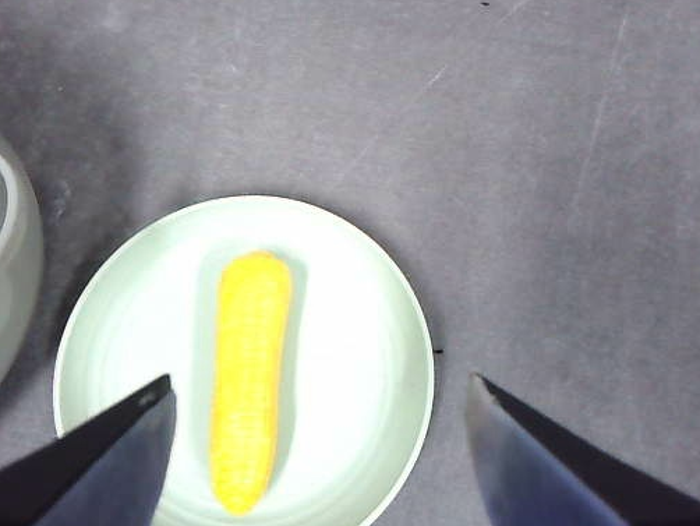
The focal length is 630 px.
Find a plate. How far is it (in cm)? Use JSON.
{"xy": [359, 369], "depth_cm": 35.4}
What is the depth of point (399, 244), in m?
0.381
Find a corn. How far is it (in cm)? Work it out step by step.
Position in the image: (257, 285)
Opposite edges: (233, 512), (259, 251)
Size in pixels = √((259 − 233)² + (512 − 251)²) = 262 px
Actual size ≈ 13.3 cm
Distance from the camera = focal length × actual size ÷ size in pixels = 630 × 13.3 ÷ 262 = 32.0 cm
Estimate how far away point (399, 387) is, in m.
0.346
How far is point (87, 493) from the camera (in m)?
0.090
